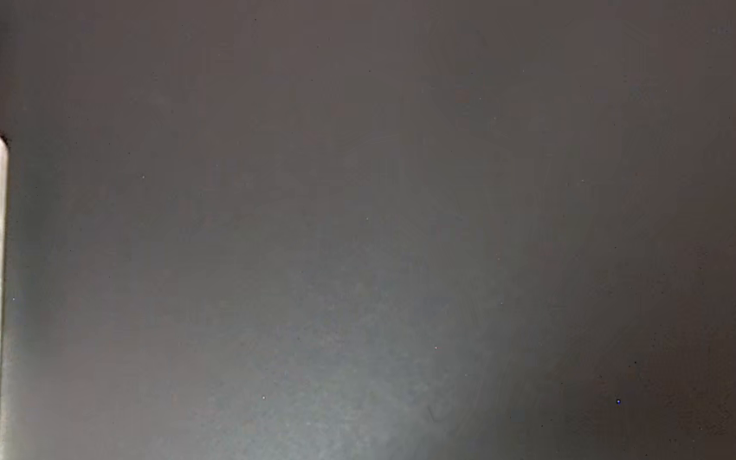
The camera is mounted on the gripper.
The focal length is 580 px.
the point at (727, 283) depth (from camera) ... 6.9 cm
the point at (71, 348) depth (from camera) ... 12.6 cm
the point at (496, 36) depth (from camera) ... 8.1 cm
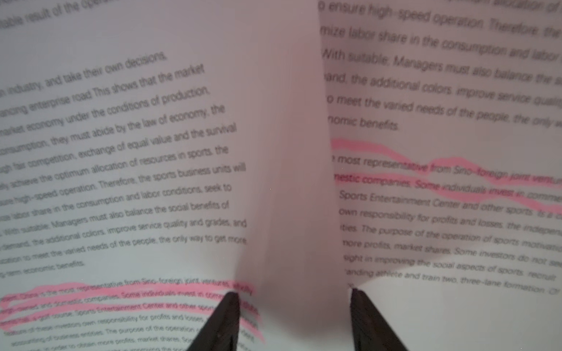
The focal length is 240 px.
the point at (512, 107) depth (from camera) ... 7.7 cm
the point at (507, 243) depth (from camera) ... 9.0 cm
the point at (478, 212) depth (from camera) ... 8.7 cm
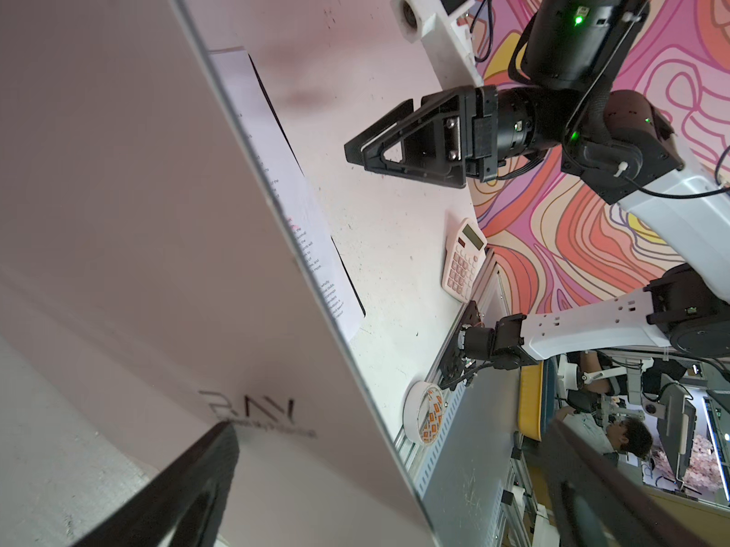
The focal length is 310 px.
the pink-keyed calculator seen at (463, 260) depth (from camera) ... 61.9 cm
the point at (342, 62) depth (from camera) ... 40.9 cm
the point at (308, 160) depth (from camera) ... 35.7 cm
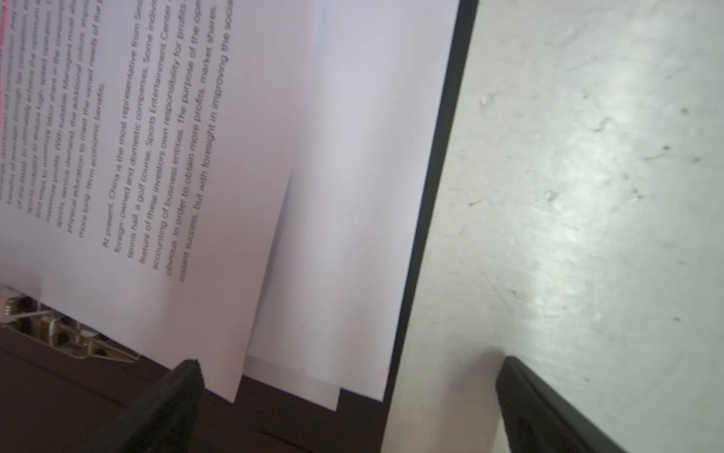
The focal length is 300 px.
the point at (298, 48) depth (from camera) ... 9.3 cm
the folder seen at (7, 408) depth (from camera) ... 14.9 cm
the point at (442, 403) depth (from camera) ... 10.6 cm
